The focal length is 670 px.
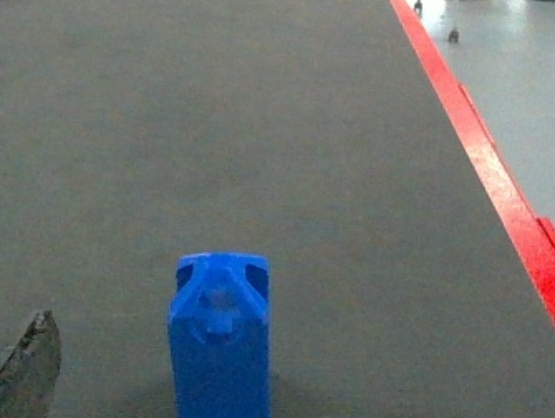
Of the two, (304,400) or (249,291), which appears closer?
(249,291)

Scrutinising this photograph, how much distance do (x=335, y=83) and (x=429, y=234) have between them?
31.3cm

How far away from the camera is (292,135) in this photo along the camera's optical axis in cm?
64.6

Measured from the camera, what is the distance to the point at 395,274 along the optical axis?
1.508 ft

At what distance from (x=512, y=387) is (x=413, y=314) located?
0.247 ft

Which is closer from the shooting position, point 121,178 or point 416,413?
point 416,413

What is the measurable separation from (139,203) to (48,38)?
0.46 meters

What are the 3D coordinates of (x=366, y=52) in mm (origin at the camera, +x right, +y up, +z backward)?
(116, 204, -852)

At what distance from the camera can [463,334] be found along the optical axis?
410 millimetres

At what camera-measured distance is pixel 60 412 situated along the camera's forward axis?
1.156 feet

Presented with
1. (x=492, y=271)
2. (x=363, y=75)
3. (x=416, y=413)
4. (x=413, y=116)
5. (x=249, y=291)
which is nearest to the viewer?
(x=249, y=291)

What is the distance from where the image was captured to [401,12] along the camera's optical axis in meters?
1.00

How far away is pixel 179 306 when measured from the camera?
29.8 cm

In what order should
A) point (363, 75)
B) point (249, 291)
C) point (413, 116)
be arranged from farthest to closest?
point (363, 75) → point (413, 116) → point (249, 291)

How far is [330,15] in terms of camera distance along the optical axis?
3.207 ft

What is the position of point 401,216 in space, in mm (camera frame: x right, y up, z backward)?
(98, -6, -524)

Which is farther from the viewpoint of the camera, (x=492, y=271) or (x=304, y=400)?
(x=492, y=271)

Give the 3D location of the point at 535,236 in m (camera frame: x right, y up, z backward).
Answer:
(0.195, -0.020, -0.502)

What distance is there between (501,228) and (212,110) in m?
0.33

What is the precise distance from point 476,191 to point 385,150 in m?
0.10

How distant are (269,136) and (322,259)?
0.666ft

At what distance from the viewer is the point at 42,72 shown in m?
0.78

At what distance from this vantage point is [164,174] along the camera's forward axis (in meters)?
0.57
